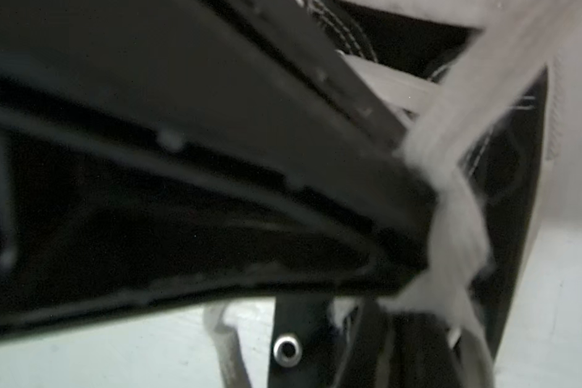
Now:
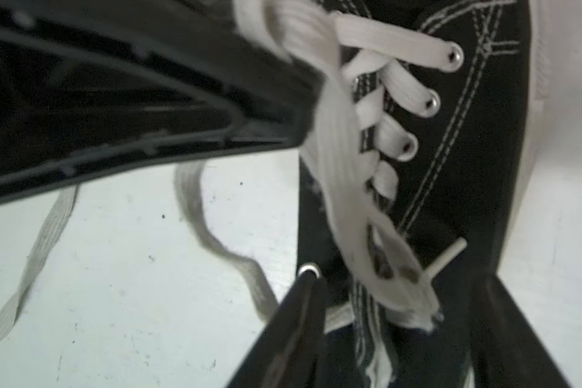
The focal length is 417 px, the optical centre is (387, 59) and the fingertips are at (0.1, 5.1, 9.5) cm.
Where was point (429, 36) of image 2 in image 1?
[439, 86]
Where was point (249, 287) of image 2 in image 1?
[220, 359]
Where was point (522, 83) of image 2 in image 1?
[535, 141]
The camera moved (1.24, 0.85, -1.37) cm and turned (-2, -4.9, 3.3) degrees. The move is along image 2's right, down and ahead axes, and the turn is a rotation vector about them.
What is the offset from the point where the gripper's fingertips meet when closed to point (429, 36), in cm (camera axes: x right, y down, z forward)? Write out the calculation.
Match in image 1: (439, 86)
Lens distortion: small
With the camera's turn undone = (439, 86) rotated by (2, 4.9, -3.3) degrees = (477, 68)
Parallax in x = 477 − 429 = 48 px
Pixels from centre = 477 − 387 = 90 px
Depth = (focal length × move right − pixels from centre × move ahead) / parallax = (417 × 1.24 − 90 × (-1.37)) / 48 = (517.08 − (-123.3)) / 48 = 640.38 / 48 = 13.3 cm
Right of the camera = (x − centre x) × depth / focal length = (429 − 387) × 13.3 / 417 = 1.3 cm
Down from the camera = (y − centre y) × depth / focal length = (36 − 59) × 13.3 / 417 = -0.7 cm
Offset = (right, down, depth) − fingertips = (1.3, -0.7, 13.3) − (0.1, 5.1, 9.5) = (1.2, -5.8, 3.8) cm
Between the fingers? no
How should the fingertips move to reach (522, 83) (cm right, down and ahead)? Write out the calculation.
Match in image 1: (535, 141)
Lens distortion: small
With the camera's turn undone = (535, 141) rotated by (2, 4.9, -3.3) degrees = (580, 119)
Parallax in x = 580 − 522 = 58 px
Pixels from centre = 580 − 387 = 193 px
Depth = (focal length × move right − pixels from centre × move ahead) / parallax = (417 × 1.24 − 193 × (-1.37)) / 58 = (517.08 − (-264.41)) / 58 = 781.49 / 58 = 13.5 cm
Right of the camera = (x − centre x) × depth / focal length = (522 − 387) × 13.5 / 417 = 4.4 cm
Down from the camera = (y − centre y) × depth / focal length = (83 − 59) × 13.5 / 417 = 0.8 cm
Offset = (right, down, depth) − fingertips = (4.4, 0.8, 13.5) − (0.1, 5.1, 9.5) = (4.3, -4.3, 4.0) cm
Between the fingers? no
